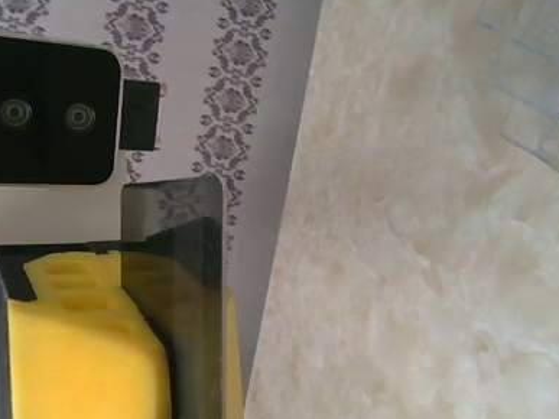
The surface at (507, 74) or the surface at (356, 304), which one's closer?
surface at (507, 74)
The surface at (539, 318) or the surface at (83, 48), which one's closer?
surface at (83, 48)
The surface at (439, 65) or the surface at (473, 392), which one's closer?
surface at (473, 392)
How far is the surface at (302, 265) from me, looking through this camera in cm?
61
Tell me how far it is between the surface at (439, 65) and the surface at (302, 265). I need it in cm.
26
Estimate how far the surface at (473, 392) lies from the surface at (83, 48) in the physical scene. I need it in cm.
30
